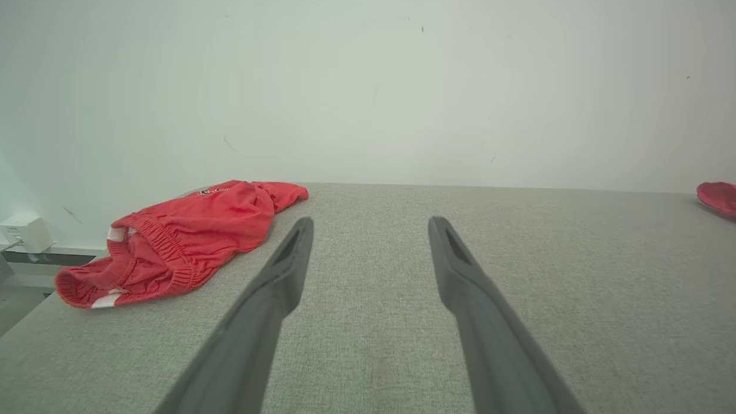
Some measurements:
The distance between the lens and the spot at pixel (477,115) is 23.5 in.
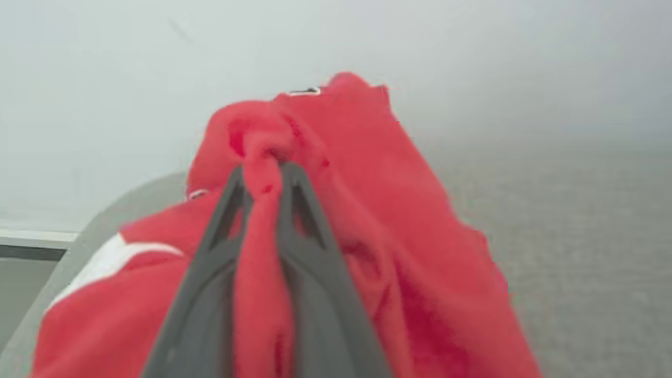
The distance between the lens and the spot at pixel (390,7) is 13.2 in.
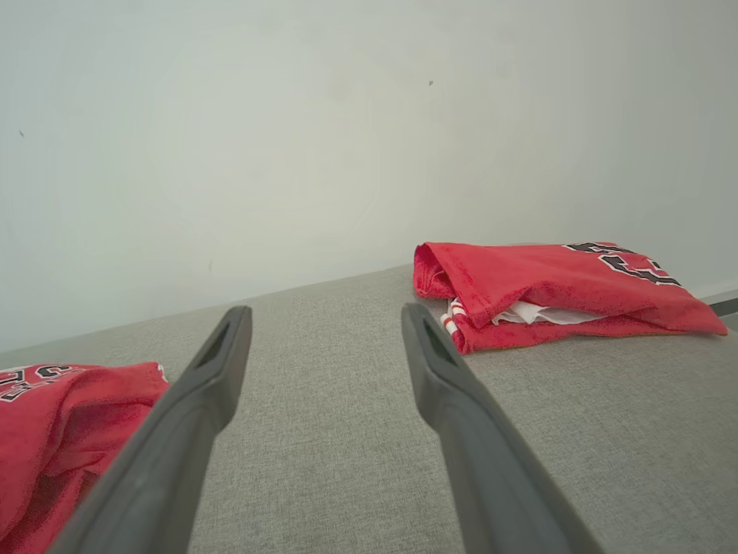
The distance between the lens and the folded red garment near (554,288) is 11.2 in.
